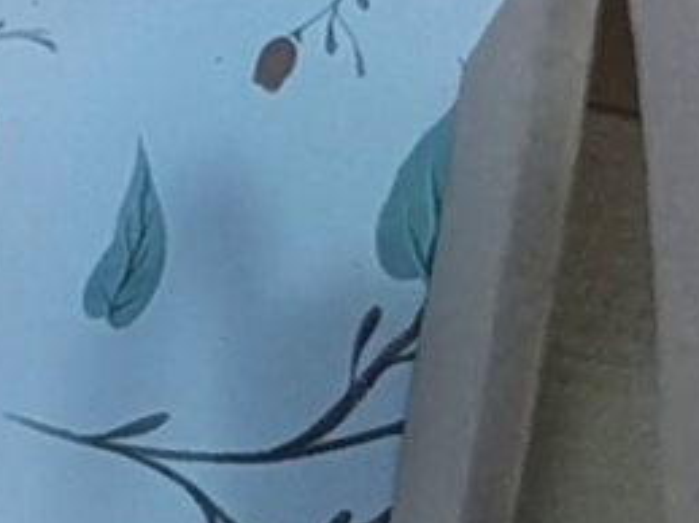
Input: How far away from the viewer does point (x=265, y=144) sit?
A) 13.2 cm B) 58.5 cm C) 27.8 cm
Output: A
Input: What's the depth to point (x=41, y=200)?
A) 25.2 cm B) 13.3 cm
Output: B
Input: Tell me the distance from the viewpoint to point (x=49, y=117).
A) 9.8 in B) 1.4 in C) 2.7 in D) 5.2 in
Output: D
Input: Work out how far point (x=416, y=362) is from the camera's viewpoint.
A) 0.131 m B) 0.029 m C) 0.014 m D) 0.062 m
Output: A
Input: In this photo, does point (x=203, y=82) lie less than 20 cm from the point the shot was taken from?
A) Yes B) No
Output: A
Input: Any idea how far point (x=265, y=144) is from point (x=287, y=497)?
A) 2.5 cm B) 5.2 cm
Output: B
